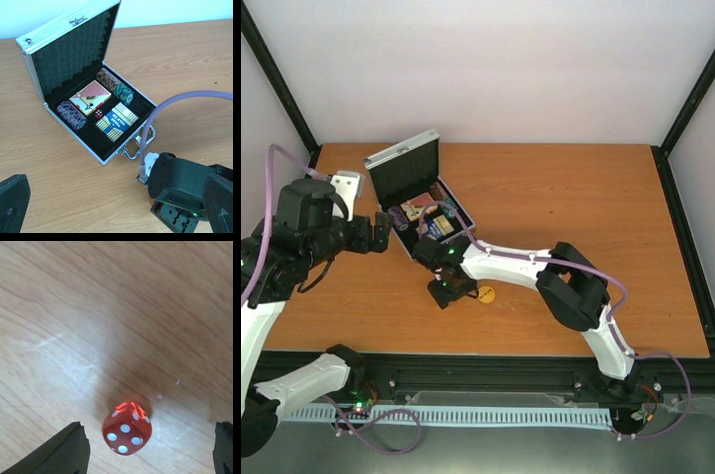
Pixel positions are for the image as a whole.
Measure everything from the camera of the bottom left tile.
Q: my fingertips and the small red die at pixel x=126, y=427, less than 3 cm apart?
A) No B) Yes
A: B)
